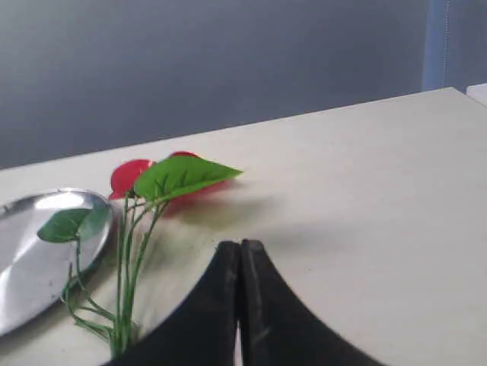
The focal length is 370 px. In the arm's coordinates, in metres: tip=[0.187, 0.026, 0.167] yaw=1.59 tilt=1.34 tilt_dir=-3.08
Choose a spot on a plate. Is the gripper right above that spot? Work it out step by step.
Plate: at (34, 255)
Going straight down, the gripper lands: below the picture
Error right in the picture ≈ -0.294 m
Error up in the picture ≈ 0.246 m
Picture right, in the arm's axes = (cos(yaw), sin(yaw)) = (cos(1.59), sin(1.59)) = (-0.019, 1.000)
Picture up, in the arm's axes = (-sin(yaw), cos(yaw)) = (-1.000, -0.019)
Move = error right × picture right + error up × picture up = -0.294 × (-0.019, 1.000) + 0.246 × (-1.000, -0.019) = (-0.240, -0.299) m
New position = tip + move = (0.187, 0.026) + (-0.240, -0.299) = (-0.053, -0.273) m
Length of the move = √((-0.240)² + (-0.299)²) = 0.383 m
Lined up (within 0.02 m)? 0.383 ≥ 0.02, so no
